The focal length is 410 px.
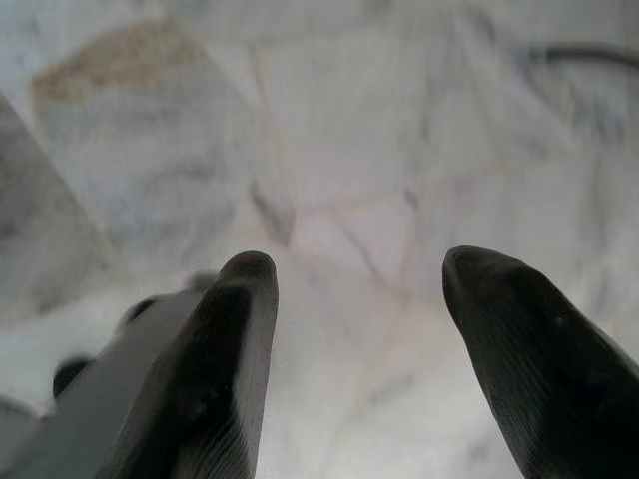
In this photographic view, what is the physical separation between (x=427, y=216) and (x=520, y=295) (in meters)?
0.65

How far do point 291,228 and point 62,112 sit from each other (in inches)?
16.96

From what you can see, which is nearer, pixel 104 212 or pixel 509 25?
pixel 104 212

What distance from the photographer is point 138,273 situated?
0.64 m

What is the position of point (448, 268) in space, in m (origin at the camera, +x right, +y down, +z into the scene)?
(0.032, 0.008, 0.099)

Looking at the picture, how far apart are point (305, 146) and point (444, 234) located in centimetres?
28.7

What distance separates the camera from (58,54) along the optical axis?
27.03 inches

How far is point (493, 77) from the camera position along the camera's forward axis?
2.640ft

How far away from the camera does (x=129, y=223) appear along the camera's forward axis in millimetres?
650

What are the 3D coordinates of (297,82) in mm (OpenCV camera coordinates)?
(-38, -275, 716)

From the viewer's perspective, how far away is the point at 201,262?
650 millimetres

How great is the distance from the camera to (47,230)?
0.64m

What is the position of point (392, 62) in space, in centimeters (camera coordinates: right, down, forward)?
(14.2, -33.1, 76.0)

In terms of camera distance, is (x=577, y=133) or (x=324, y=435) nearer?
(x=324, y=435)

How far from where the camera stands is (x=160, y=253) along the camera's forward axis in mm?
647

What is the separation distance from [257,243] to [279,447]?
32.3cm

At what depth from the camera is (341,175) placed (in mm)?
693

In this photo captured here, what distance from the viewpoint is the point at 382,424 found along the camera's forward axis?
645 millimetres

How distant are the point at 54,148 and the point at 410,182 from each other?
603 mm

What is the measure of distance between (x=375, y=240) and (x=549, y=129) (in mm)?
454

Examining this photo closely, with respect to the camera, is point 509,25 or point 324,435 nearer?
point 324,435
